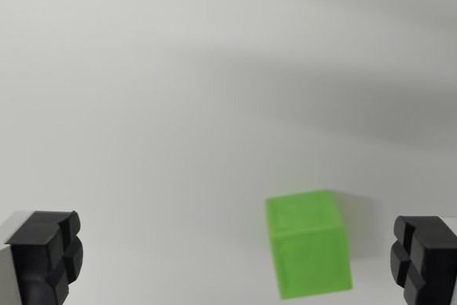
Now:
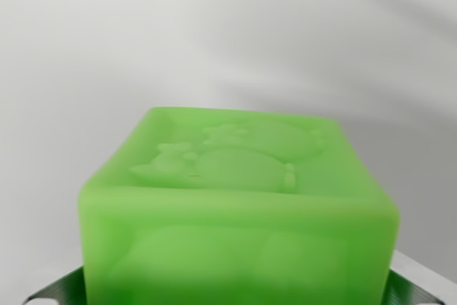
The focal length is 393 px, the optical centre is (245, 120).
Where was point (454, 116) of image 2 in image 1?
[414, 187]
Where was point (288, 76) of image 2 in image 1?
[315, 186]
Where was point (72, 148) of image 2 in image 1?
[205, 246]
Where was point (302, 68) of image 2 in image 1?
[321, 180]
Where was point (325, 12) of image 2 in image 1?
[327, 150]
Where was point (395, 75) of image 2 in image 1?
[374, 173]
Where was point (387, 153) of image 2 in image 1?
[381, 214]
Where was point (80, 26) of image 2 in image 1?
[200, 185]
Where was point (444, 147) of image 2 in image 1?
[414, 205]
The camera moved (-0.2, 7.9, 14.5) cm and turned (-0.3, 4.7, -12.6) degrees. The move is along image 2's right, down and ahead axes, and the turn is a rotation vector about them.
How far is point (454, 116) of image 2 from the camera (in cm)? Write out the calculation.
Same point in image 1: (414, 187)
Lens distortion: small
With the camera's turn undone = (414, 187) rotated by (0.3, -4.7, 12.6) degrees = (359, 214)
Shift in y = 214 − 116 = 98 px
Pixels from centre = 214 − 120 = 94 px
Depth = (focal length × move down − pixels from centre × move ahead) ÷ shift = (393 × 7.9 − 94 × 14.5) ÷ 98 = (3104.7 − 1363) ÷ 98 = 1741.7 ÷ 98 = 17.8 cm
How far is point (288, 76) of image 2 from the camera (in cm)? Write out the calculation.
Same point in image 1: (315, 186)
Lens distortion: small
With the camera's turn undone = (315, 186) rotated by (0.3, -4.7, 12.6) degrees = (267, 193)
Shift in y = 193 − 76 = 117 px
Pixels from centre = 193 − 120 = 73 px
Depth = (focal length × move down − pixels from centre × move ahead) ÷ shift = (393 × 7.9 − 73 × 14.5) ÷ 117 = (3104.7 − 1058.5) ÷ 117 = 2046.2 ÷ 117 = 17.5 cm
